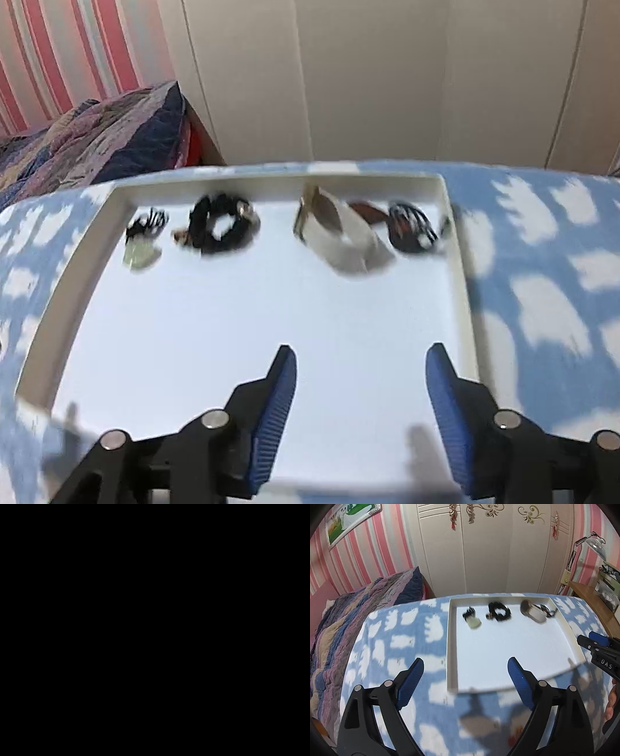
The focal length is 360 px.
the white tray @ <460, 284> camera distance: 21.9 centimetres
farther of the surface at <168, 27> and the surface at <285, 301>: the surface at <168, 27>
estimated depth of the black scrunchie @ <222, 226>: 31.7 centimetres
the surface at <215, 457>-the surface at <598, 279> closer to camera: the surface at <215, 457>
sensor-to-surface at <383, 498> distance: 16.3 centimetres
